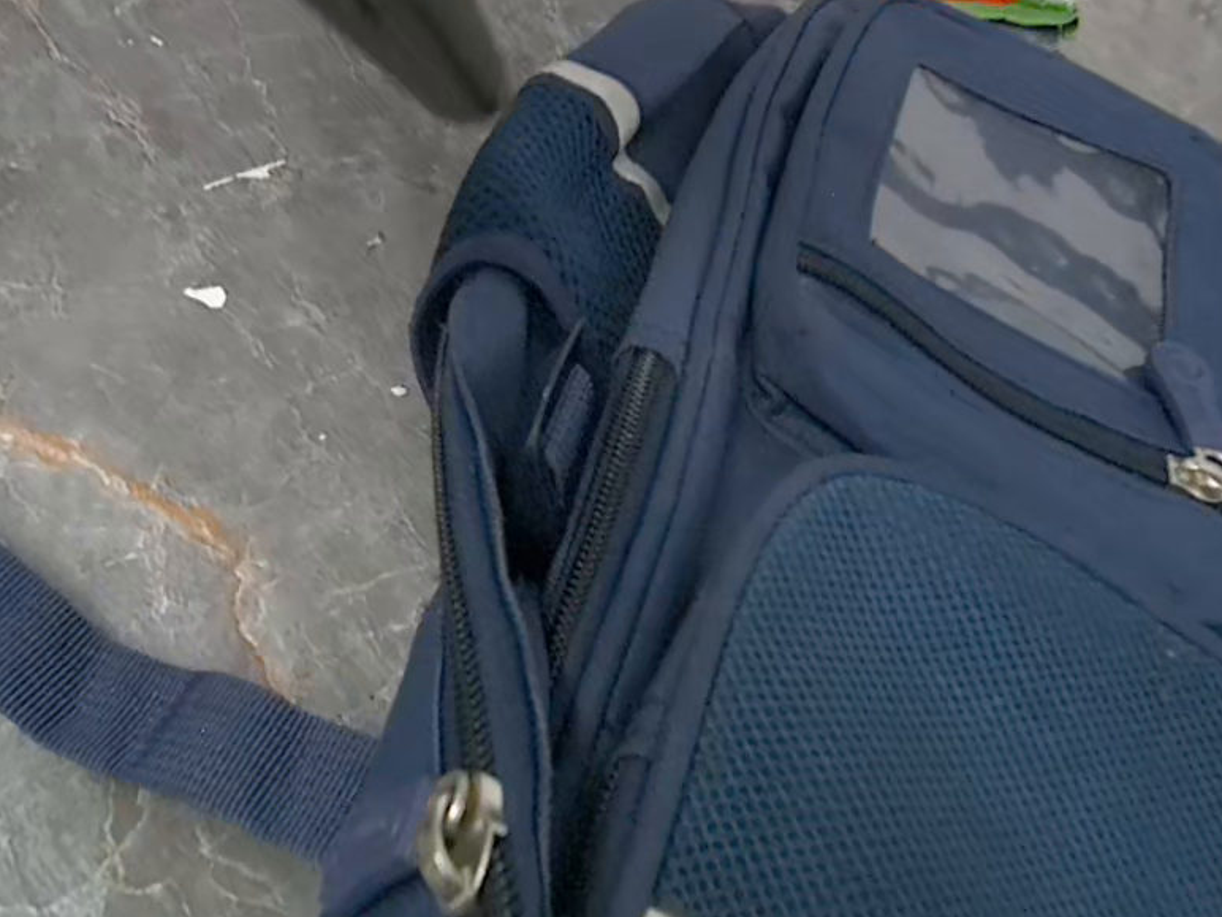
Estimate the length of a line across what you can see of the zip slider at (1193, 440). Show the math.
True size: about 4.0 cm
Edge pixels: (1170, 339), (1209, 504)
Size in pixels = sqrt((1209 - 1170)^2 + (504 - 339)^2) = 170 px
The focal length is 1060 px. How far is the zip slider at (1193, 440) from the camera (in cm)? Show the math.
Distance from the camera = focal length * true size / size in pixels = 1060 * 4.0 / 170 = 24.9 cm
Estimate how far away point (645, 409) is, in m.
0.184
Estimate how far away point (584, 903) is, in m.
0.127
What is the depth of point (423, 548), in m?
0.254
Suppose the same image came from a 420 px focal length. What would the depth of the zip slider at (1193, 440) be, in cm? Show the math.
Distance from the camera = focal length * true size / size in pixels = 420 * 4.0 / 170 = 9.9 cm
